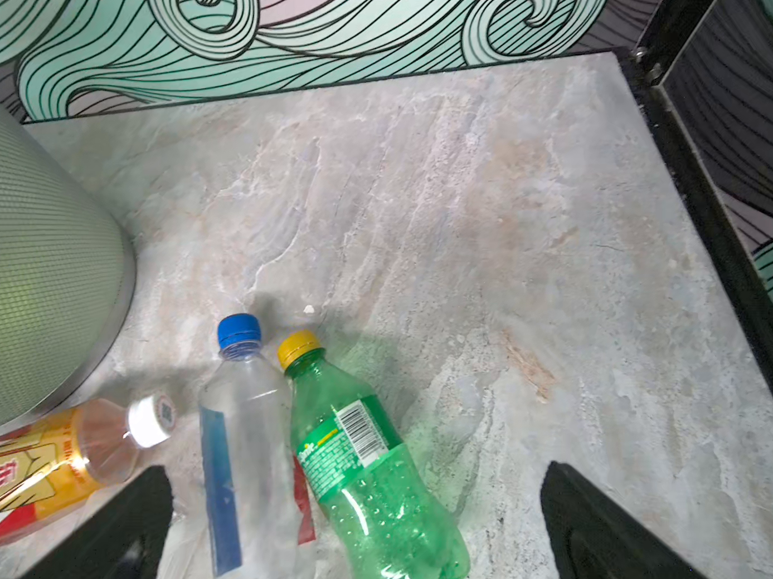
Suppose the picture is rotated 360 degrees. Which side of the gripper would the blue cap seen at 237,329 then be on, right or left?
left
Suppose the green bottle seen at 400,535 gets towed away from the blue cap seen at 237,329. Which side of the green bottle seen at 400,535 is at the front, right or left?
right
